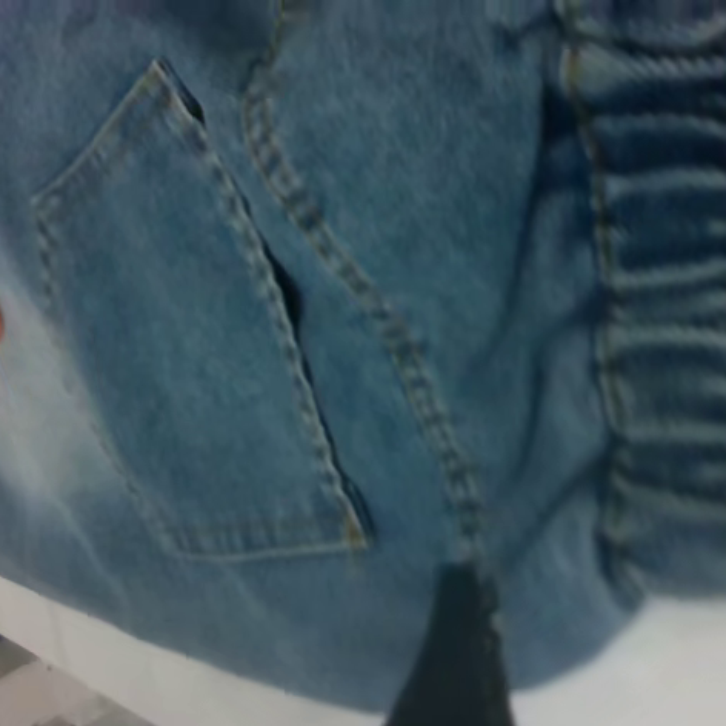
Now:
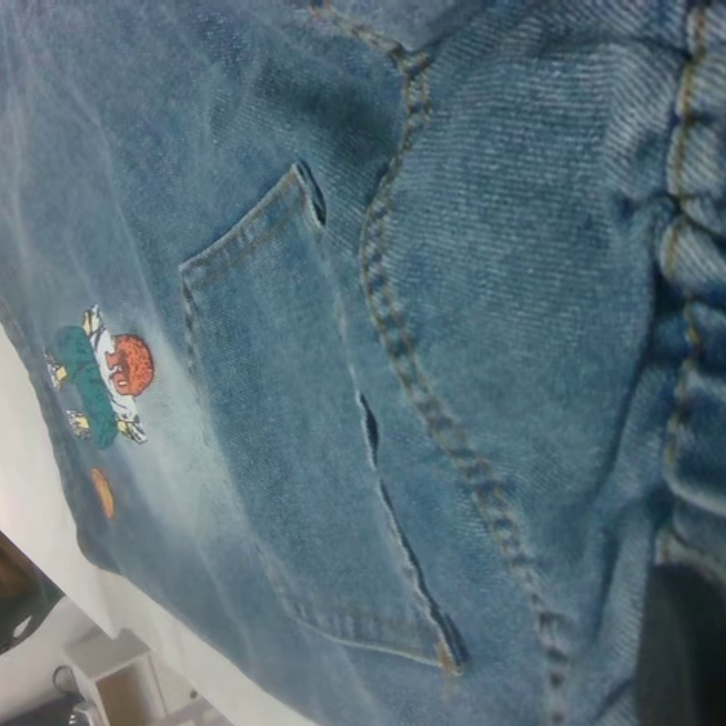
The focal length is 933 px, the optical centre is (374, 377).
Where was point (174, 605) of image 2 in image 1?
[32, 579]
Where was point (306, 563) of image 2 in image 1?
[185, 489]
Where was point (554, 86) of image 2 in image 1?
out of view
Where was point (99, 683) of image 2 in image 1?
out of view
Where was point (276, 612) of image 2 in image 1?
[151, 553]
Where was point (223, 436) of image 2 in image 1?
[89, 375]
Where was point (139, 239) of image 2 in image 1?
out of view
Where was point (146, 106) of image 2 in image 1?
out of view
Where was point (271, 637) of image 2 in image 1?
[146, 581]
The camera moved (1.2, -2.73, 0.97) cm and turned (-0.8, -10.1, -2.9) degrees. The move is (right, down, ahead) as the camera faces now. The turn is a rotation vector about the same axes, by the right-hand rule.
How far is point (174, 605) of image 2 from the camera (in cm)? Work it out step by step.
Same point in image 1: (32, 579)
Lens distortion: small
Without the rotation = (32, 579) rotated by (0.8, 10.1, 2.9) degrees = (201, 544)
Parallax in y = 544 - 605 = -61 px
Pixels from centre = 544 - 377 = 167 px
Depth = (focal length * move down - pixels from centre * move ahead) / parallax = (933 * (-2.73) - 167 * 0.97) / (-61) = (-2547.09 - 161.99) / (-61) = -2709.08 / (-61) = 44.4 cm
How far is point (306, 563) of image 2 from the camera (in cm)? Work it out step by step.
Same point in image 1: (185, 489)
Lens distortion: small
Without the rotation = (185, 489) rotated by (0.8, 10.1, 2.9) degrees = (347, 468)
Parallax in y = 468 - 563 = -95 px
Pixels from centre = 468 - 377 = 91 px
Depth = (focal length * move down - pixels from centre * move ahead) / parallax = (933 * (-2.73) - 91 * 0.97) / (-95) = (-2547.09 - 88.27) / (-95) = -2635.36 / (-95) = 27.7 cm
